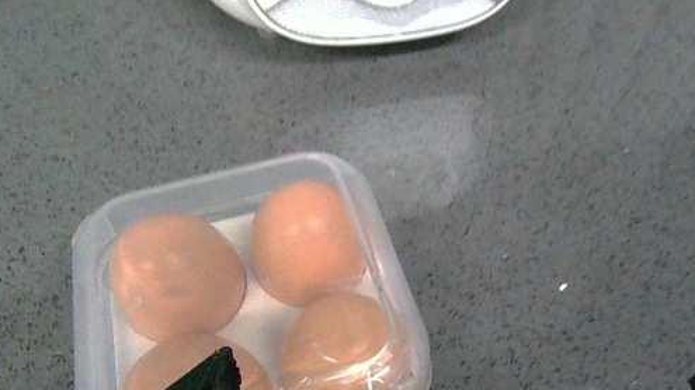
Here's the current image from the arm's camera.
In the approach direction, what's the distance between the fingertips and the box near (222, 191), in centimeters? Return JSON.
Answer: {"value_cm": 9.8}
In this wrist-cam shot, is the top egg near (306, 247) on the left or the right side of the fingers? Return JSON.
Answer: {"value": "left"}
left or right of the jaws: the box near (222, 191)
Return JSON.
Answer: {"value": "left"}
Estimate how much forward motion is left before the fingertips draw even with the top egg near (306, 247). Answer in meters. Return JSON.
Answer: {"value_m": 0.081}
